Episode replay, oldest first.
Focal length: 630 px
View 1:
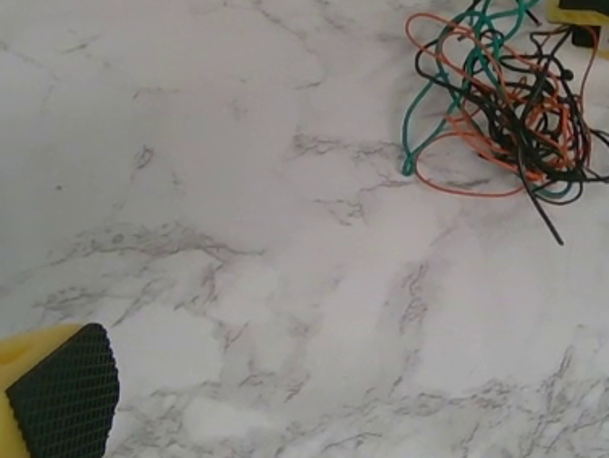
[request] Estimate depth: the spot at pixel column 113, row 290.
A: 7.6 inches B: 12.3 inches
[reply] B
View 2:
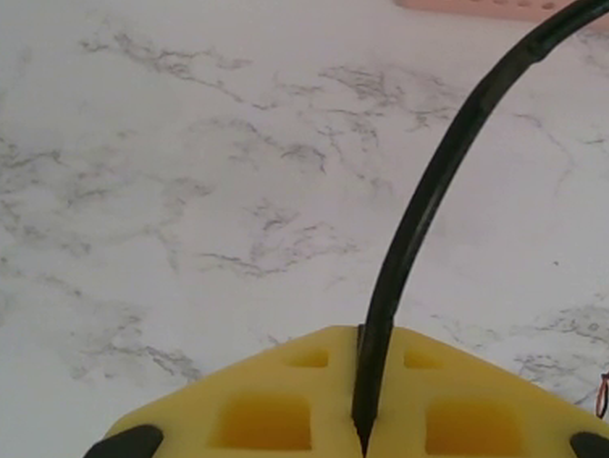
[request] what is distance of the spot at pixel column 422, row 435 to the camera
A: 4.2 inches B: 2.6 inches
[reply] B
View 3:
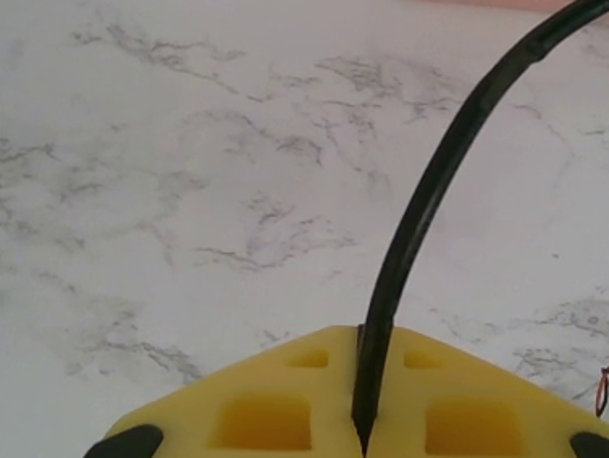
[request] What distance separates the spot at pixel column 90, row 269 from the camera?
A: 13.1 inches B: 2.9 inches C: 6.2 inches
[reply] A
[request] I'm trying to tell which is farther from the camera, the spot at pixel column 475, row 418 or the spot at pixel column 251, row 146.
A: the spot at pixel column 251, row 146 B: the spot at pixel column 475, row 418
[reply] A
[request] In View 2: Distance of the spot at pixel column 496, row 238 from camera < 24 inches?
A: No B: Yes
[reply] B
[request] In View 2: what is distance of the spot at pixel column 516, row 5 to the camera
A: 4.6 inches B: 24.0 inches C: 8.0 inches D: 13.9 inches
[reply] D
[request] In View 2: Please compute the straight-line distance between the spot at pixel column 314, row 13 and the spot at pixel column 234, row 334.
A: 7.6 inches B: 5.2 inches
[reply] A
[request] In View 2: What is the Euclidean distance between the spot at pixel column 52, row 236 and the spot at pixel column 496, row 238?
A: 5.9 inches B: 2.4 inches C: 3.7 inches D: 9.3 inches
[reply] D
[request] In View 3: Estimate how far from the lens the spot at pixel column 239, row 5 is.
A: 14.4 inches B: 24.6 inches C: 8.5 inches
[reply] A
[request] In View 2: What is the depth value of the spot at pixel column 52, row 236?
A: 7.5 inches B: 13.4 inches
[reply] B
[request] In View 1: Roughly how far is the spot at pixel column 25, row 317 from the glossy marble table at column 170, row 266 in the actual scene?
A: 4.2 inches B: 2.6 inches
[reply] B
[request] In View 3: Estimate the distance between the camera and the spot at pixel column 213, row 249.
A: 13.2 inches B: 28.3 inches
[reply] A
